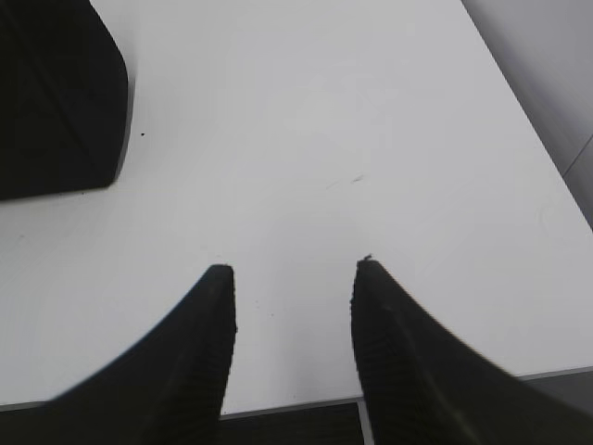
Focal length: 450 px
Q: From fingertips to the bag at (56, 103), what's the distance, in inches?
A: Approx. 9.5 inches.
